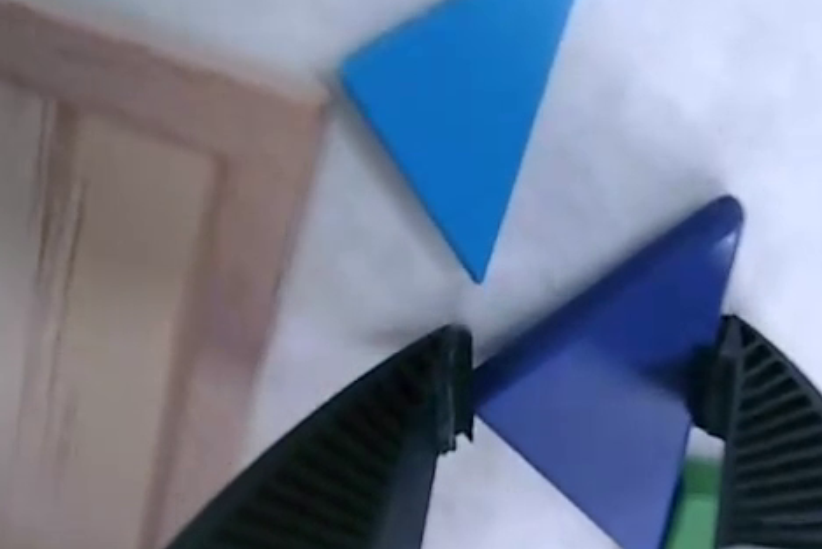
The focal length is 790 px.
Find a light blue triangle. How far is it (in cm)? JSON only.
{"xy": [468, 90], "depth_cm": 9.5}
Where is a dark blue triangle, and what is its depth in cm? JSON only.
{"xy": [609, 381], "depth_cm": 11.6}
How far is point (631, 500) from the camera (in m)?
0.128
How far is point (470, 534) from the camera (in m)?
0.143
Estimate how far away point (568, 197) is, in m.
0.111
